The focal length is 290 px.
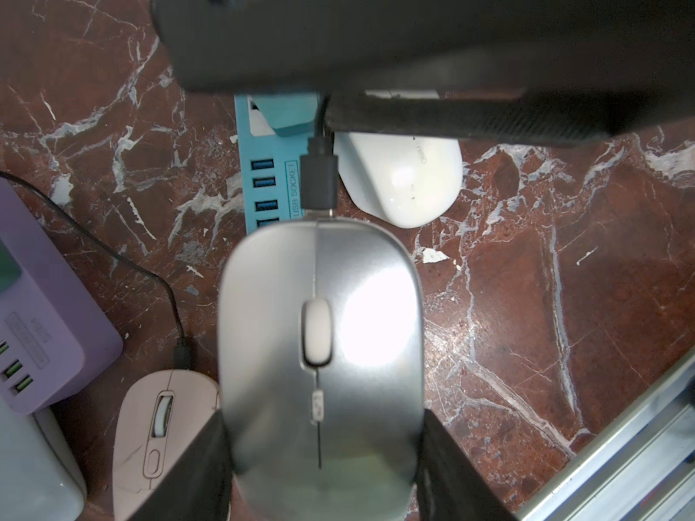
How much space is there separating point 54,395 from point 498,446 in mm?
263

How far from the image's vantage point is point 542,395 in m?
0.200

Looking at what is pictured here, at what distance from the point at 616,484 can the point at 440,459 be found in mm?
209

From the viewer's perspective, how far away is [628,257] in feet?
0.684

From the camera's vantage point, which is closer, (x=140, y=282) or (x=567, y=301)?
(x=140, y=282)

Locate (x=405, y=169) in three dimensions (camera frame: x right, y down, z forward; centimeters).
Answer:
(3.1, -4.7, 16.5)

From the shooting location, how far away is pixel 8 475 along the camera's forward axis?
5.83 inches

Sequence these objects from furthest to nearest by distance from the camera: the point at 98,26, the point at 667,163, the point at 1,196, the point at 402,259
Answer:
the point at 667,163, the point at 98,26, the point at 1,196, the point at 402,259

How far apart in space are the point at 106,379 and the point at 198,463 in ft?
0.528

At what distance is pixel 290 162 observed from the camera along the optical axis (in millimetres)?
162

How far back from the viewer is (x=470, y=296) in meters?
0.199

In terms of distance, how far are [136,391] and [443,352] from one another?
18.8 cm

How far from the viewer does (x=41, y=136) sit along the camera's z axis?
179mm

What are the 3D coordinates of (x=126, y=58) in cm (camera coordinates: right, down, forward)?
(-15.0, -12.8, 18.6)

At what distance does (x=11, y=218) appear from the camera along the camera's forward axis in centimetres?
16.1

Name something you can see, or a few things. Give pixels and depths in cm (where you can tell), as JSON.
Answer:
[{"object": "silver oval plastic wireless mouse", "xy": [321, 316]}, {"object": "turquoise plastic power strip", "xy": [266, 148], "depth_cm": 16.1}]

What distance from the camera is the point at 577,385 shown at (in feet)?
0.662

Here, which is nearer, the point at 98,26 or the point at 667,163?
the point at 98,26
